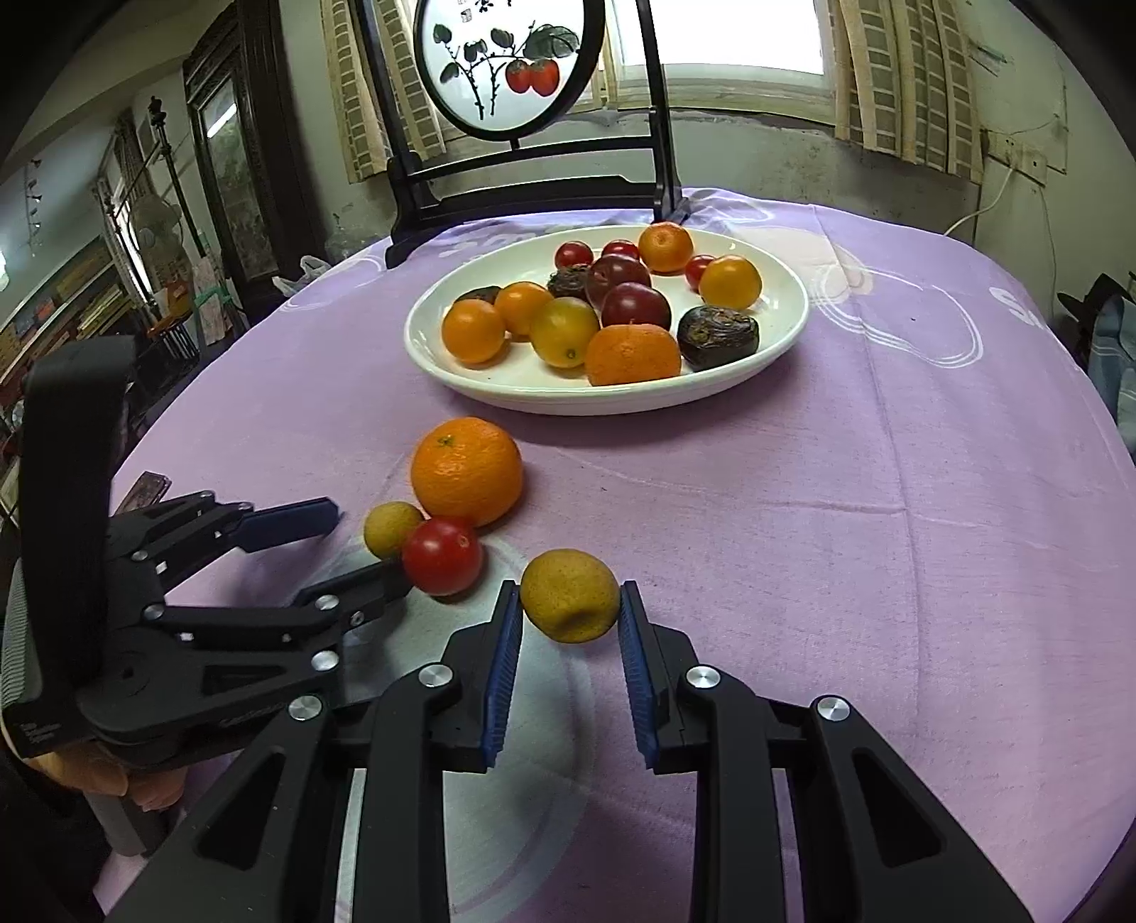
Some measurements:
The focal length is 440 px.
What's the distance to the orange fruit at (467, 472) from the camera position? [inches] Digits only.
6.3
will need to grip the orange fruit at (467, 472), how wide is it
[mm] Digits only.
45
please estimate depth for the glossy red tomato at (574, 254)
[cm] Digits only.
31.0
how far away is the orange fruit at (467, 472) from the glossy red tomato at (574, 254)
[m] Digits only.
0.234
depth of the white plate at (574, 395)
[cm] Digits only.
17.2
